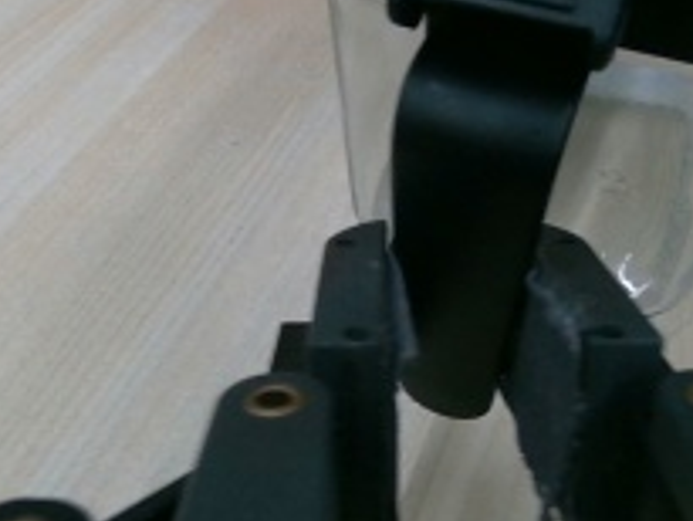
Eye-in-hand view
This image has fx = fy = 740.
The spot at pixel (542, 326) appears at a camera distance of 0.080 meters.
The spot at pixel (187, 106) and the spot at pixel (566, 302) differ in depth, and the closer of them is the spot at pixel (566, 302).
A straight line from the spot at pixel (616, 329) to the spot at pixel (664, 465) would be 0.013 meters long.
